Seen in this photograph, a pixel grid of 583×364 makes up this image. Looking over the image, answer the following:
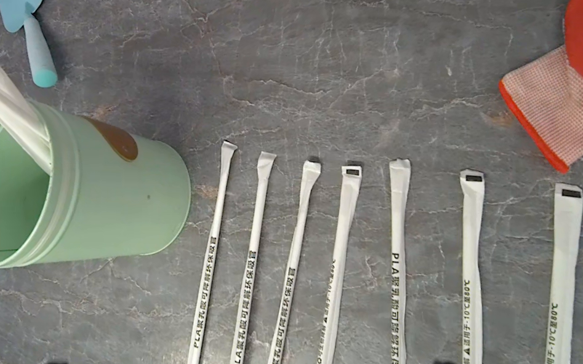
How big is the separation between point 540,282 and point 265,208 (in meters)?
0.197

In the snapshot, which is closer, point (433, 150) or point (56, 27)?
point (433, 150)

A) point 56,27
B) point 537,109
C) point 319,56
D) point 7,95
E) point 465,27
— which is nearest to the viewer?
point 7,95

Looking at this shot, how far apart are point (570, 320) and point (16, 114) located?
357 millimetres

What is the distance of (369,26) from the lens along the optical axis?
34.3 cm

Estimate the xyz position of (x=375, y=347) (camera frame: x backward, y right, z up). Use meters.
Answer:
(-0.320, 0.059, -0.111)

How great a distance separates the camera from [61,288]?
16.60 inches

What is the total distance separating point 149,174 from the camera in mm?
326

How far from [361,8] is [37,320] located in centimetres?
43.8

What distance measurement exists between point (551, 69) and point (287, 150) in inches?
7.58

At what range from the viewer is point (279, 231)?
0.352m

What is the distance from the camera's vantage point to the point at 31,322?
0.431m

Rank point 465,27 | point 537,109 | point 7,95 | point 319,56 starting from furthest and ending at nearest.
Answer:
point 319,56 → point 465,27 → point 537,109 → point 7,95

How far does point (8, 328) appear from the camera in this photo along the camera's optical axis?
1.447 ft

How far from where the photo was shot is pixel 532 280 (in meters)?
0.294

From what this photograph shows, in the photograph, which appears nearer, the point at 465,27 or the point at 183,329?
the point at 465,27

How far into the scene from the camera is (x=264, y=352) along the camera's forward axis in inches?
13.62

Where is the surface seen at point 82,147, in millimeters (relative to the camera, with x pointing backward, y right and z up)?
(-263, -141, 22)

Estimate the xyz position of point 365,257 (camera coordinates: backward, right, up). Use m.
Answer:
(-0.328, 0.054, -0.052)

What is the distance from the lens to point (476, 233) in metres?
0.304

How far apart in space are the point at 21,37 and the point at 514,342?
0.591 m

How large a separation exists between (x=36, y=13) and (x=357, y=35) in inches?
16.12

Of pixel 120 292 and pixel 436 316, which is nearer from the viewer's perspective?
pixel 436 316
